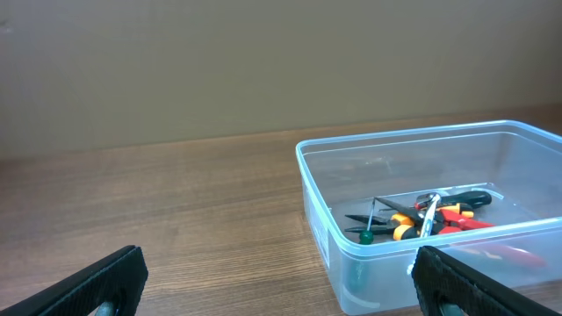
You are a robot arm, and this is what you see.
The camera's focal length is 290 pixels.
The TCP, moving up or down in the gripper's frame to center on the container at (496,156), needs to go 10.0 cm down.
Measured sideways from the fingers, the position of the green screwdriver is 9.3 cm to the right.
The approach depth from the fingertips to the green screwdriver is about 17.4 cm.
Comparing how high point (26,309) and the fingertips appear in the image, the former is lower.
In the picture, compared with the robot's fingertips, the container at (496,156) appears higher.
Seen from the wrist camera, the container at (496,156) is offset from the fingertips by 30.2 cm to the right.
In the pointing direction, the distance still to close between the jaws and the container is 28.8 cm.
